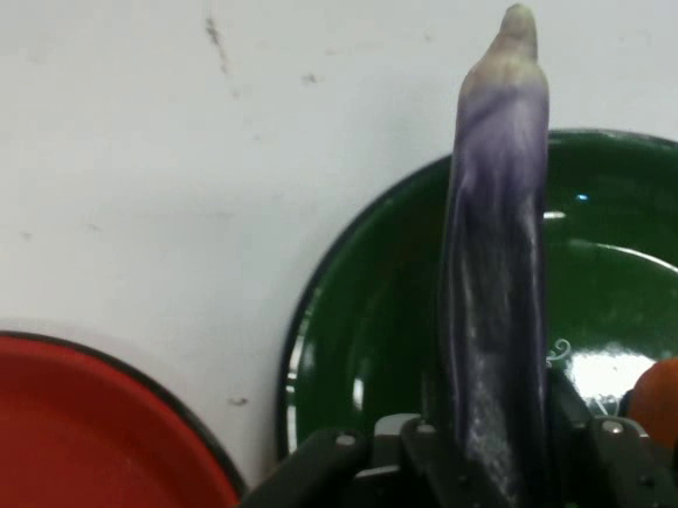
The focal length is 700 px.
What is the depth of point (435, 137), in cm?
32.2
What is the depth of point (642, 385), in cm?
25.9
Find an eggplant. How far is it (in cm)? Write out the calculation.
Location: (497, 270)
Edges: (446, 254), (541, 255)
Span in pixels = √((541 - 446)² + (255 - 254)²) = 95 px
True span ≈ 2.3 cm
Distance from the camera = focal length · true span / span in pixels = 700 · 2.3 / 95 = 16.9 cm
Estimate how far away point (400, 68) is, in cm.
33.8
